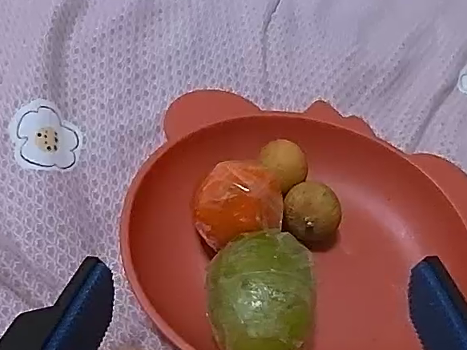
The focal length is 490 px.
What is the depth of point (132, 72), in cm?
23.8
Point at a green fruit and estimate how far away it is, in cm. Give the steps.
Location: (260, 291)
Edge pixels: (207, 301), (313, 301)
Apparent size = 313 - 207 = 106 px
Physical size ≈ 3.6 cm
Depth = focal length · physical size / apparent size = 490 · 3.6 / 106 = 16.6 cm
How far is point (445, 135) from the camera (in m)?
0.269
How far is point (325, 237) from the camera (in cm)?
21.3
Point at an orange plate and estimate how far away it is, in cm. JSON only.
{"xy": [408, 208], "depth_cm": 23.1}
